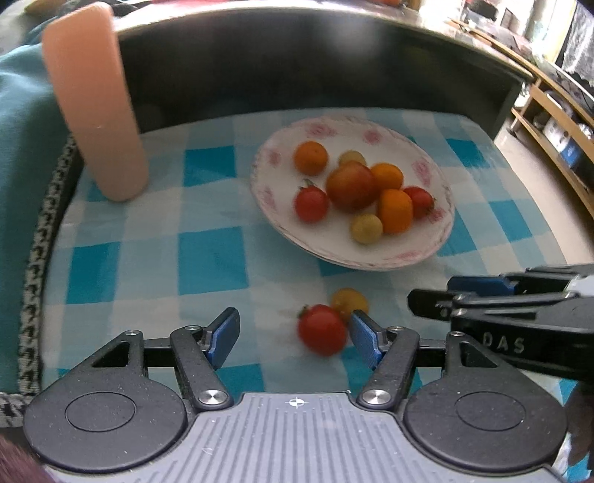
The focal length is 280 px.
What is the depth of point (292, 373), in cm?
17.7
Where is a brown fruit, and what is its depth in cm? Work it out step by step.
Pixel: (351, 187)
Edges: (340, 166), (363, 208)
Span in pixels = sqrt((363 - 340)^2 + (208 - 166)^2) = 48 px
Real span: about 4.0 cm
Distance from the camera = focal length * real span / span in pixels = 280 * 4.0 / 48 = 23.3 cm
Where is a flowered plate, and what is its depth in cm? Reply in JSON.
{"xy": [277, 180], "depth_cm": 24.2}
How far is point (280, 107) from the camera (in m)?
0.311
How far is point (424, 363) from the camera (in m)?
0.091
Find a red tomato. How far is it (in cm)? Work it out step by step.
Pixel: (320, 329)
Edges: (302, 341), (341, 319)
Span in pixels = sqrt((341 - 302)^2 + (341 - 319)^2) = 45 px
Real span: about 2.9 cm
Distance from the camera = focal length * real span / span in pixels = 280 * 2.9 / 45 = 18.0 cm
